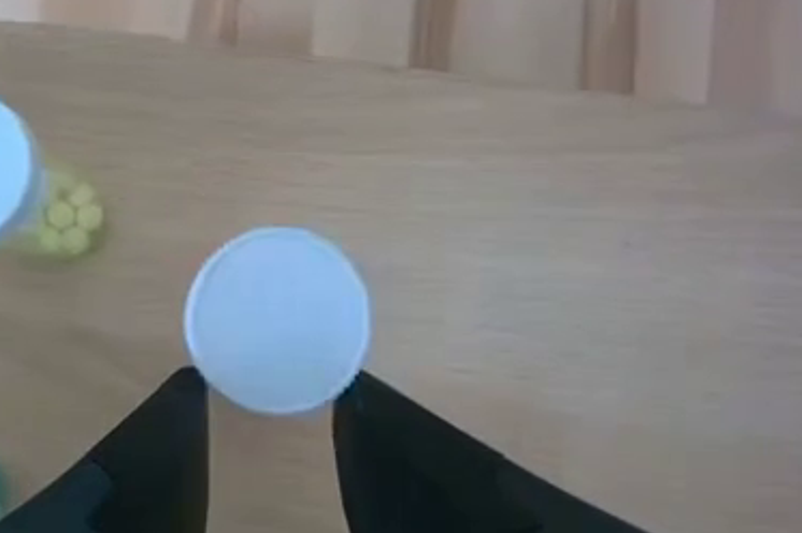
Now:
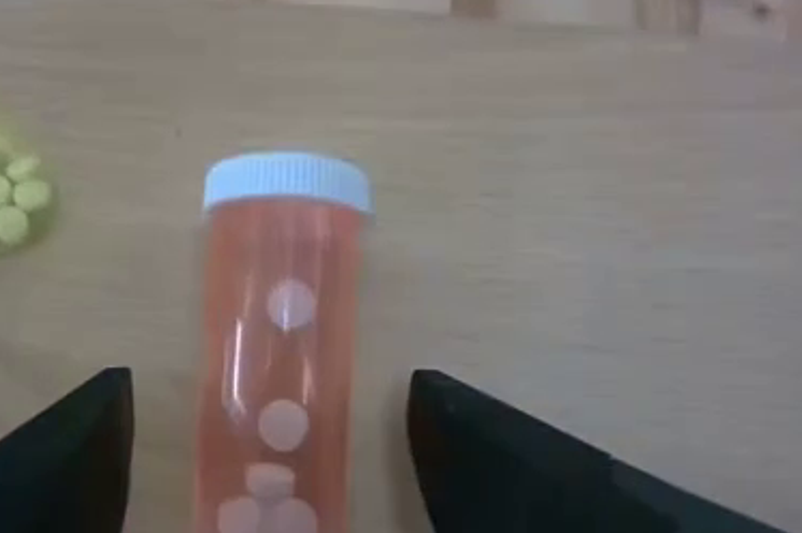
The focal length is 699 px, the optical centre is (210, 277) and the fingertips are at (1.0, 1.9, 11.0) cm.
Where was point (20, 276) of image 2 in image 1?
[85, 276]
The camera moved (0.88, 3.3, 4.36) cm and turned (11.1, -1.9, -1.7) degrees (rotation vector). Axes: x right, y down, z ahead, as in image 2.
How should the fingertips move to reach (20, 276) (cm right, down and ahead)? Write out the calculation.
In image 1: (85, 276)
Lens distortion: small
Without the rotation = (85, 276) rotated by (-11.1, 1.9, 1.7) degrees = (105, 409)
Shift in y = 409 - 276 = 133 px
Pixels from centre = 409 - 277 = 132 px
Depth = (focal length * move down - pixels from centre * move ahead) / shift = (699 * 3.3 - 132 * 4.36) / 133 = (2306.7 - 575.52) / 133 = 1731.18 / 133 = 13.0 cm
Right of the camera = (x - centre x) * depth / focal length = (20 - 210) * 13.0 / 699 = -3.5 cm
Down from the camera = (y - centre y) * depth / focal length = (276 - 277) * 13.0 / 699 = 0.0 cm
From the fingertips = (right, down, depth) - fingertips = (-3.5, 0.0, 13.0) - (1.0, 1.9, 11.0) = (-4.5, -1.9, 2.0) cm
If I closed now, would that point be between the fingertips? no
